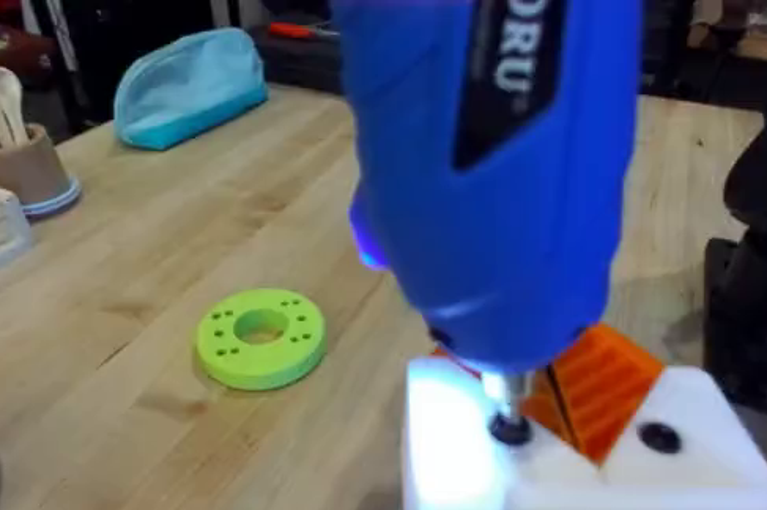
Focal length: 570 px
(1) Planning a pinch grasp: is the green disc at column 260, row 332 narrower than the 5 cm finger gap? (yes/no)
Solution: no
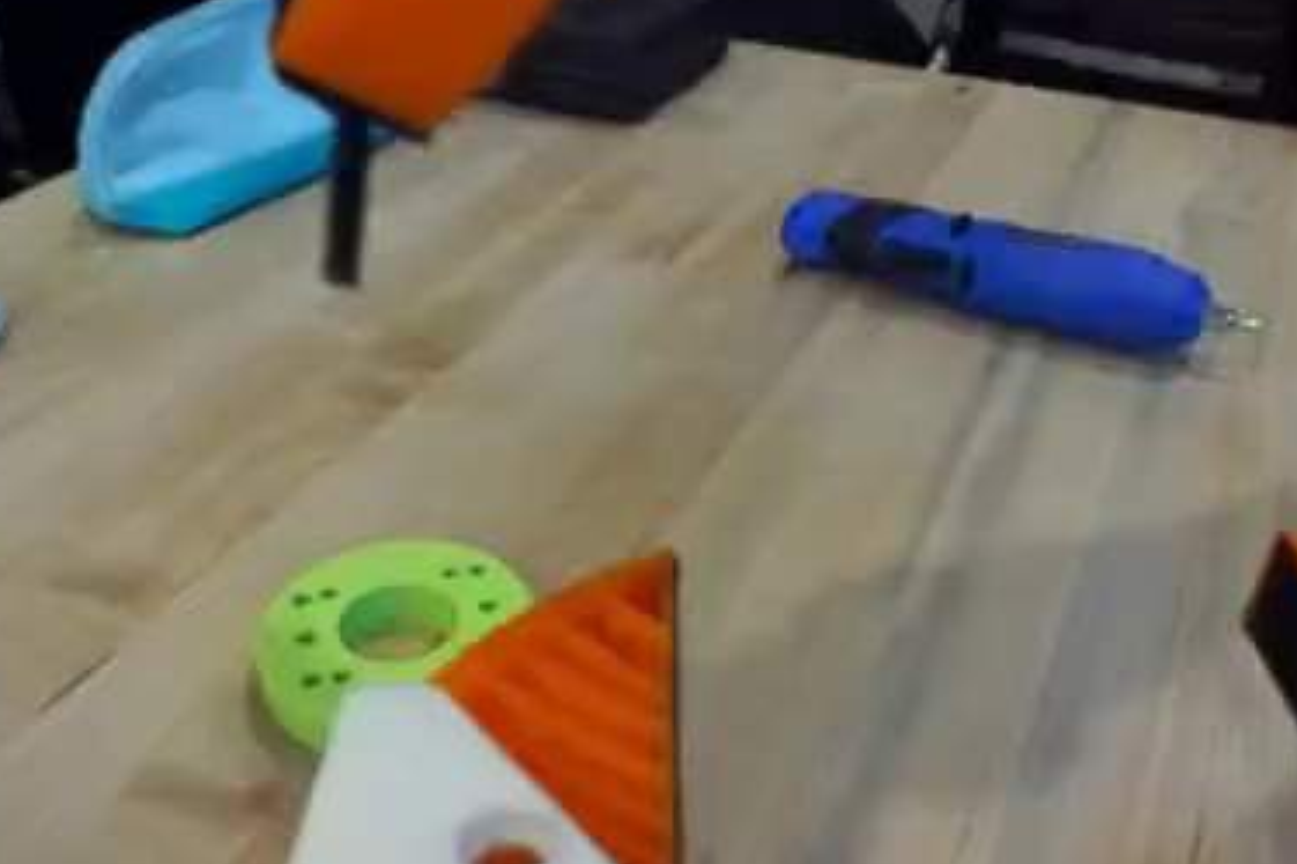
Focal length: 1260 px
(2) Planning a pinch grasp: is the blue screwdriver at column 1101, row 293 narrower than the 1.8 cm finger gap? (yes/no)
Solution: no
